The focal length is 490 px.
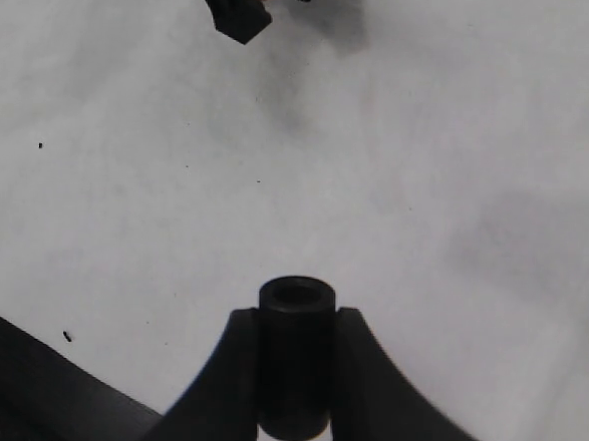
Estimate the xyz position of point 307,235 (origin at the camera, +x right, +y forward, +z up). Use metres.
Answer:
(0.008, 0.318, -0.009)

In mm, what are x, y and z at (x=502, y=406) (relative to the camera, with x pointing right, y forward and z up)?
(119, 291, -106)

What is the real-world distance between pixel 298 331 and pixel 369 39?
266 mm

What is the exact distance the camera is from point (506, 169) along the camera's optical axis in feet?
0.986

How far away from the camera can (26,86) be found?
0.363 m

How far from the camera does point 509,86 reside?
0.304m

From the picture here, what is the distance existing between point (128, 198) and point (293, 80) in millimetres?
139

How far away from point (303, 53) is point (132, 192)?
15.1 centimetres

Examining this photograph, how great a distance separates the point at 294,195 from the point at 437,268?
0.100 m

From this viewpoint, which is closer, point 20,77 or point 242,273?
point 242,273

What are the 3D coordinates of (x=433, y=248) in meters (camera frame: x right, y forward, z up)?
(0.085, 0.304, -0.017)

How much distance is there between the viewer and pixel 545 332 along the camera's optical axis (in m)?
0.290

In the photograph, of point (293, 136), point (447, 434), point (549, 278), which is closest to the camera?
point (447, 434)

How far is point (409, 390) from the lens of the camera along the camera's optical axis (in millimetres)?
84

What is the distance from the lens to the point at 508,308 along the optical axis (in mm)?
295

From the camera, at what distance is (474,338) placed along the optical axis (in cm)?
29.7

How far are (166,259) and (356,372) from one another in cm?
26.3

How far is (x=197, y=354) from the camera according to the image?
1.063 ft

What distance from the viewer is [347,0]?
0.326 m

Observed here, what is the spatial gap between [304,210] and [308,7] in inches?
5.48

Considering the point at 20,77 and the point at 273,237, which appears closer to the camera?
the point at 273,237

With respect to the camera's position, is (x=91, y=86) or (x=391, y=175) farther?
(x=91, y=86)

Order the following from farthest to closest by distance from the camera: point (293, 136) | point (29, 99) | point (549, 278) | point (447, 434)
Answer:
point (29, 99) > point (293, 136) > point (549, 278) > point (447, 434)
